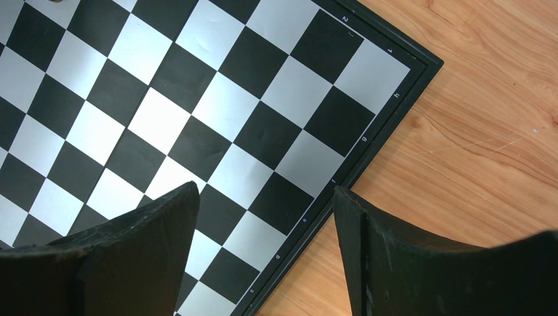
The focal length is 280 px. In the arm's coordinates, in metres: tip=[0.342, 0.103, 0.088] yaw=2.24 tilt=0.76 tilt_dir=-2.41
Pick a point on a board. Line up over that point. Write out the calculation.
Board: pixel (158, 118)
Where the gripper would land: (273, 173)
Gap right in the image ≈ -0.083 m
Gap up in the image ≈ 0.039 m
Image right, in the arm's axes = (cos(yaw), sin(yaw)) = (cos(2.24), sin(2.24)) = (-0.620, 0.784)
Image up, in the arm's axes = (-sin(yaw), cos(yaw)) = (-0.784, -0.620)
Move = gap right × image right + gap up × image up = -0.083 × (-0.620, 0.784) + 0.039 × (-0.784, -0.620) = (0.021, -0.089) m
Target = tip + move = (0.342, 0.103) + (0.021, -0.089) = (0.363, 0.014) m
Length of the move = √(0.021² + (-0.089)²) = 0.091 m
Lined up to begin with (within 0.02 m)? 0.091 ≥ 0.02, so no
